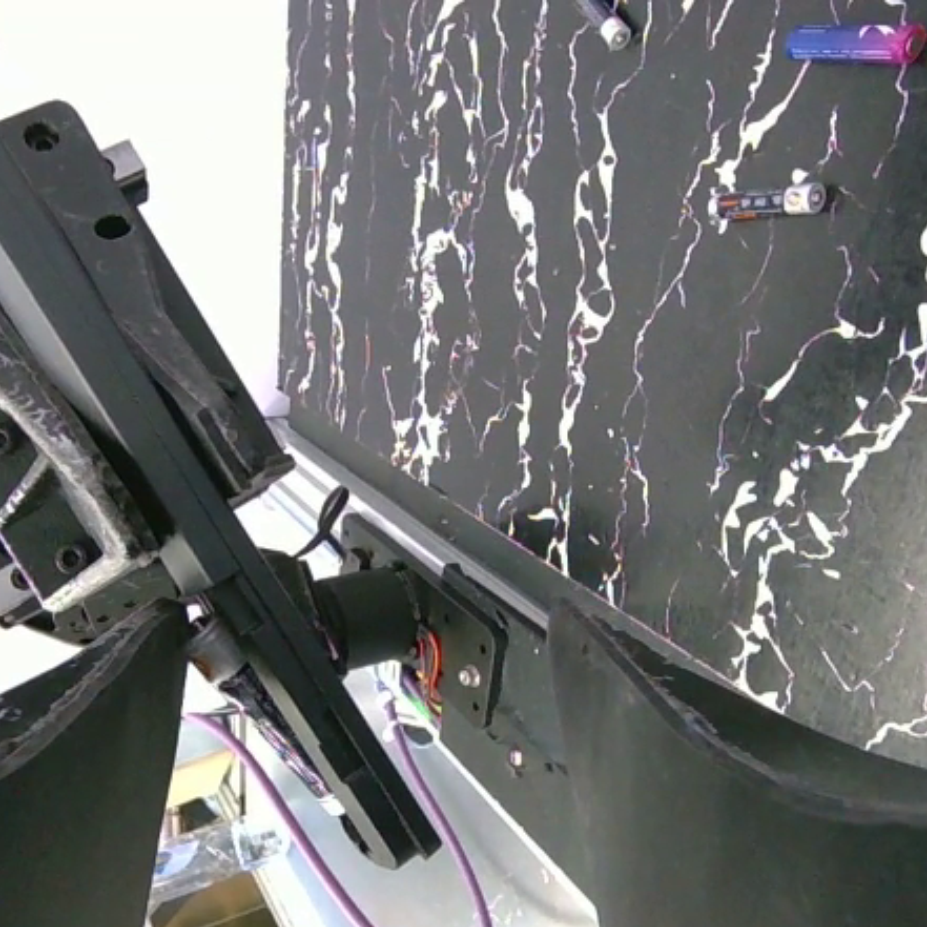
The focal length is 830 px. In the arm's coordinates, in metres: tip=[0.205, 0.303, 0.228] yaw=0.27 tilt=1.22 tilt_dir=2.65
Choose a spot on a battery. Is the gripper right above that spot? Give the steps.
Battery: at (833, 43)
Spot straight below the gripper: (372, 620)
Gap right in the image ≈ -0.061 m (as if seen from straight overhead; perspective puts the point's pixel right of the landing spot)
Gap up in the image ≈ 0.149 m
Image right, in the arm's axes = (cos(yaw), sin(yaw)) = (cos(0.27), sin(0.27)) = (0.964, 0.267)
Image up, in the arm's axes = (-sin(yaw), cos(yaw)) = (-0.267, 0.964)
Move = gap right × image right + gap up × image up = -0.061 × (0.964, 0.267) + 0.149 × (-0.267, 0.964) = (-0.099, 0.127) m
New position = tip + move = (0.205, 0.303) + (-0.099, 0.127) = (0.106, 0.430) m
Distance to move = √((-0.099)² + 0.127²) = 0.161 m
Lined up (within 0.02 m)? 0.161 ≥ 0.02, so no
